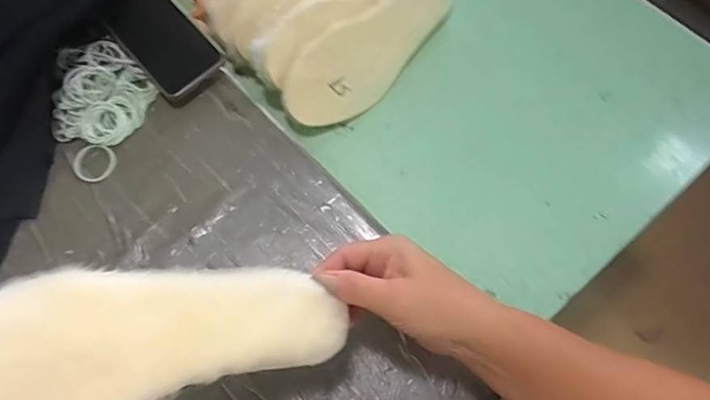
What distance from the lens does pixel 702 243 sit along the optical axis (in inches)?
52.00

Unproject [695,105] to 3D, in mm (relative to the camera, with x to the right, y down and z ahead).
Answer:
(388, -108, 618)

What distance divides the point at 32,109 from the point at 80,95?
4.9 cm

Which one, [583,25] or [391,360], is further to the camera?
[583,25]

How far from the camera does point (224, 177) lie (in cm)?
48.6

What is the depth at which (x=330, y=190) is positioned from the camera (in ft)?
1.596

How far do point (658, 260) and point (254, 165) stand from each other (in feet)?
3.935

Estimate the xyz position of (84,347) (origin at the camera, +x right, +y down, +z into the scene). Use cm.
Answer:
(-15.2, 8.3, 26.1)

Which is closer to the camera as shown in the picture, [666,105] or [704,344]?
[666,105]

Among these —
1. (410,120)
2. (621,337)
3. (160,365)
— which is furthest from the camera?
(621,337)

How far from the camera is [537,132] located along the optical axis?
580mm

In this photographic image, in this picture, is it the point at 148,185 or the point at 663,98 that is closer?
the point at 148,185

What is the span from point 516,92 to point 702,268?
3.347 ft

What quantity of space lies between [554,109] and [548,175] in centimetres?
8.8

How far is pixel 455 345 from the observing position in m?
0.349

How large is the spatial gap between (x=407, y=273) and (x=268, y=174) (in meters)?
0.205

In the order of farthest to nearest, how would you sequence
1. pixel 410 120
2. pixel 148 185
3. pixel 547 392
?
pixel 410 120
pixel 148 185
pixel 547 392

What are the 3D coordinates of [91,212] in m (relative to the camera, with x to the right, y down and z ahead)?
(-0.261, 0.012, 0.466)

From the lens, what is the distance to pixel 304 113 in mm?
545

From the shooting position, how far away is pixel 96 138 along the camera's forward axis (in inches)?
19.45

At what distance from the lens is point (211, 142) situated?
19.65 inches

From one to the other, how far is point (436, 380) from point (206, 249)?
0.237m

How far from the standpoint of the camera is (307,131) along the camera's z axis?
56.5 cm
